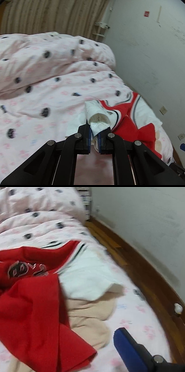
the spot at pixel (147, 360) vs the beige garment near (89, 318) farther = The beige garment near (89, 318)
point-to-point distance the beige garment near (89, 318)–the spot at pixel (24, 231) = 41.7 centimetres
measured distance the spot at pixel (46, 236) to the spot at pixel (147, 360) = 45.7 centimetres
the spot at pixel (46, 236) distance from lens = 44.2 centimetres
